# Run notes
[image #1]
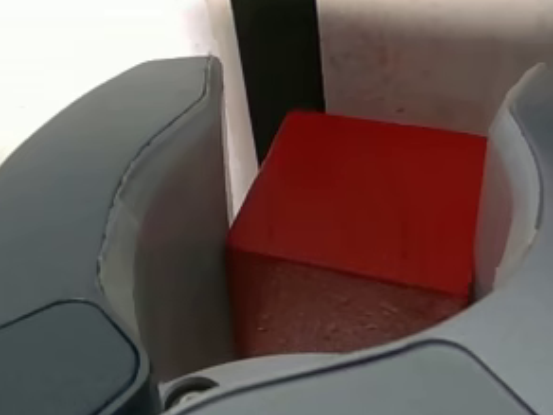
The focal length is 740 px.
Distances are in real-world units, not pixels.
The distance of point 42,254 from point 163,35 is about 9.1cm.
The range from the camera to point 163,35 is 16.1cm.
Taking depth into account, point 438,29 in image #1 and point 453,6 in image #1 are 0.6cm apart.
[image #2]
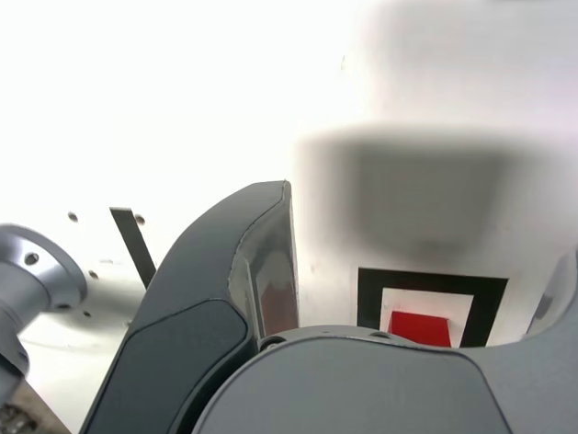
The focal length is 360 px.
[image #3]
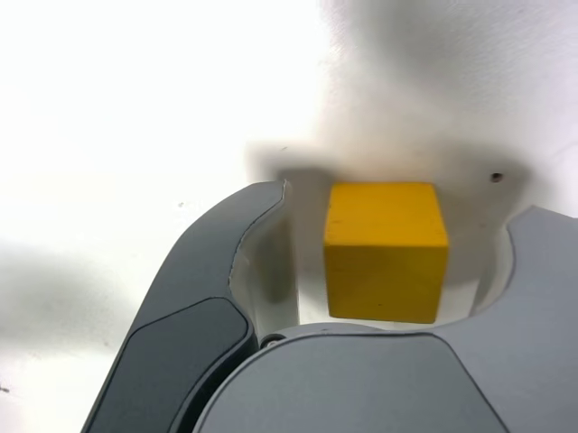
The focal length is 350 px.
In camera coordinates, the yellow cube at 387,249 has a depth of 11.3cm.
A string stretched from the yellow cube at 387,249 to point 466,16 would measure 7.6cm.
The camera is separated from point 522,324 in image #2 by 25.3cm.
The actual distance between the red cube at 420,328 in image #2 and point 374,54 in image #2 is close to 19.2cm.
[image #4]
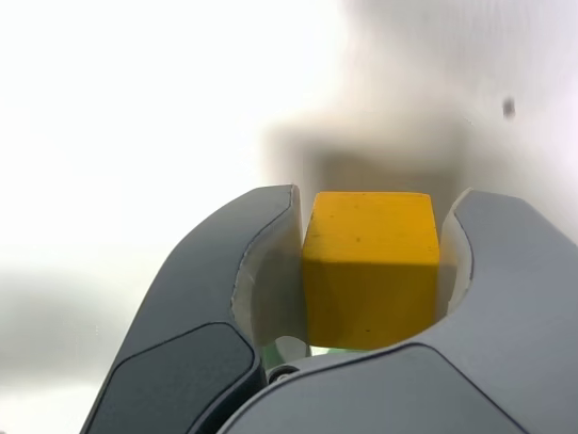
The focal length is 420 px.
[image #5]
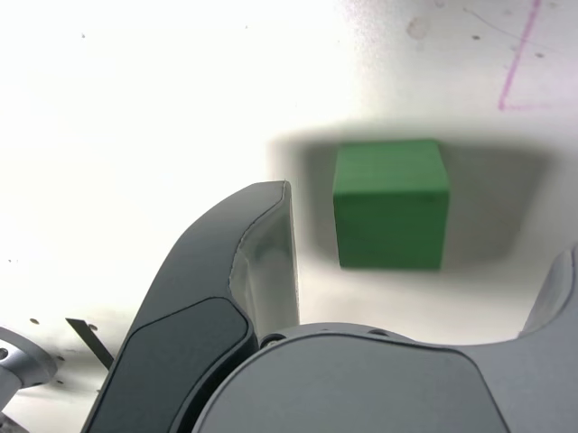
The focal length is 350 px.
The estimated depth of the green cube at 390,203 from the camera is 12.5cm.
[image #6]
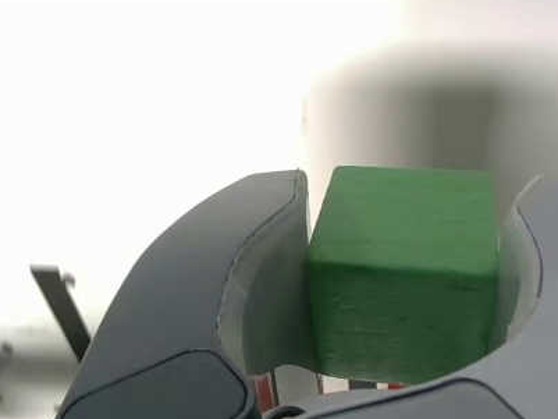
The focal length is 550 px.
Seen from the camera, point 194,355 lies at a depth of 7.5cm.
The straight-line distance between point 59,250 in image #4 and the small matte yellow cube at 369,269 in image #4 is 20.5cm.
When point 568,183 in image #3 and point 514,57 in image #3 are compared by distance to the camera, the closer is point 514,57 in image #3.
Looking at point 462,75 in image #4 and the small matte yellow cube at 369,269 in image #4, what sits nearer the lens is the small matte yellow cube at 369,269 in image #4.
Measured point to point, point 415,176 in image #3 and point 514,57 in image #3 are 5.1cm apart.
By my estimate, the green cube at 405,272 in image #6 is 10.6cm from the camera.
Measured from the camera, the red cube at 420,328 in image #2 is 26.4cm away.
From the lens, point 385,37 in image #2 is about 17.2cm away.
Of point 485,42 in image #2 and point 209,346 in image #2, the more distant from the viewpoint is point 485,42 in image #2.
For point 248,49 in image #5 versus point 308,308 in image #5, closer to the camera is point 248,49 in image #5.
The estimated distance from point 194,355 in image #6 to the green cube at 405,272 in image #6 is 4.9cm.
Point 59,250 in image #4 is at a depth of 24.5cm.
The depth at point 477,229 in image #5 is 17.1cm.
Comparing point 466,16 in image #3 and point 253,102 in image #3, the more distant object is point 253,102 in image #3.
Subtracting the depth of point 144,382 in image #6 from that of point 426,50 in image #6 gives 14.6cm.
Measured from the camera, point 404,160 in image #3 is 13.9cm away.
